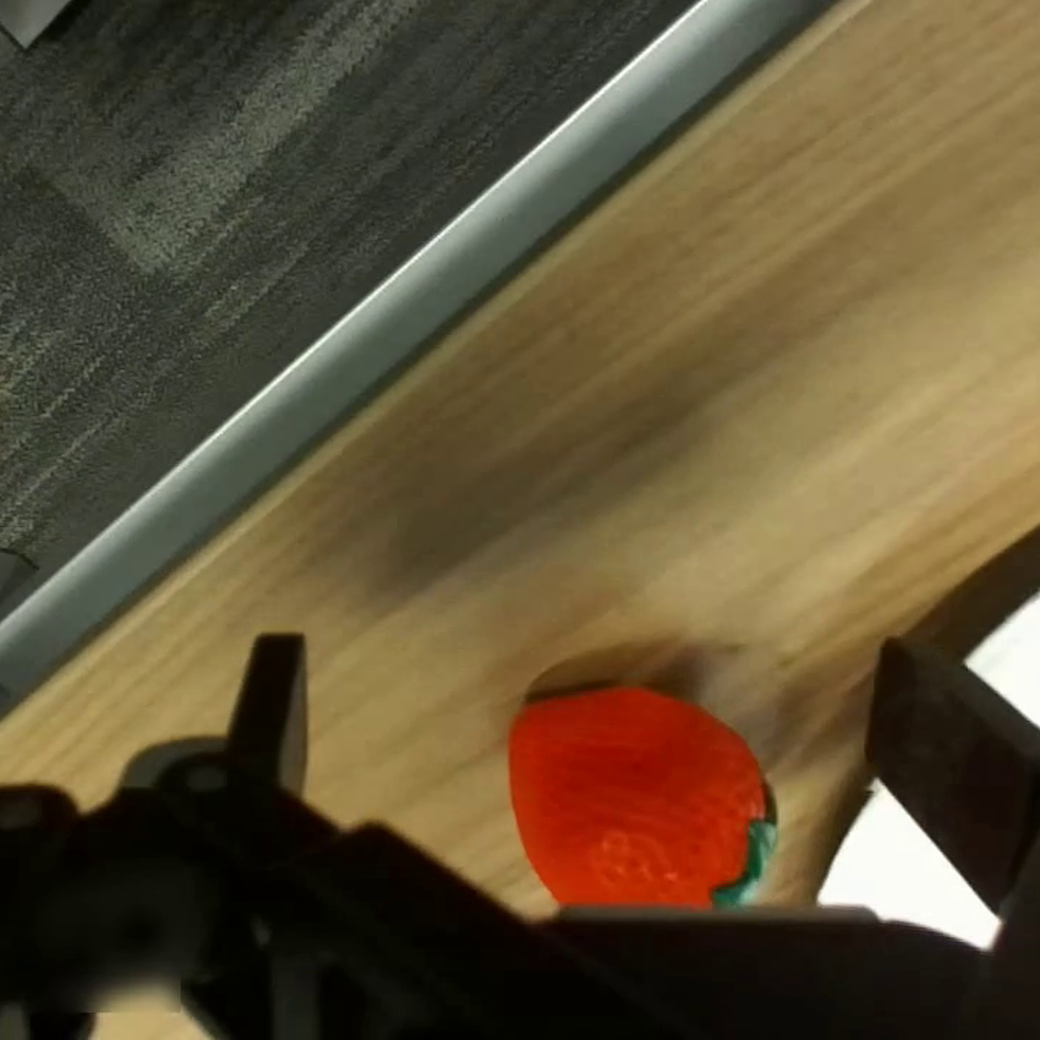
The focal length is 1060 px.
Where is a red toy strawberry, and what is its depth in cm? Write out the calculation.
Location: (633, 795)
Opposite edges: (510, 797), (773, 797)
Apparent span = 773 − 510 = 263 px
Actual span ≈ 4.6 cm
Distance from the camera = focal length × actual span ÷ apparent span = 1060 × 4.6 ÷ 263 = 18.5 cm
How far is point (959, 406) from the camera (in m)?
0.188
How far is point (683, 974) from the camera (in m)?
0.088
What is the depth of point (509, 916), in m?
0.088
